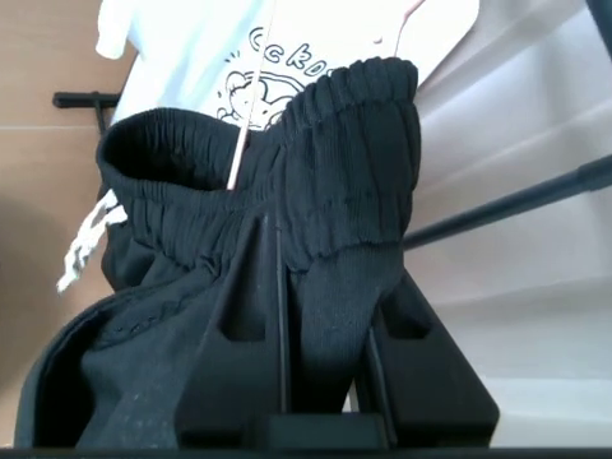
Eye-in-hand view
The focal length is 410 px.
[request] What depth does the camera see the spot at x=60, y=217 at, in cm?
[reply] 109.8 cm.
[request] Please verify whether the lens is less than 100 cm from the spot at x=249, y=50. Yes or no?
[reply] Yes.
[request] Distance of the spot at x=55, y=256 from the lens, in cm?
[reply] 106.2 cm.
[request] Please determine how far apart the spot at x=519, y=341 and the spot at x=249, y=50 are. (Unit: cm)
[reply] 65.8 cm.
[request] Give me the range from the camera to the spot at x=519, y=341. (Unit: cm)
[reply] 70.2 cm.
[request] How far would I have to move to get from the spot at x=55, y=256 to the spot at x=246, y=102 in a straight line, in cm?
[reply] 74.0 cm.
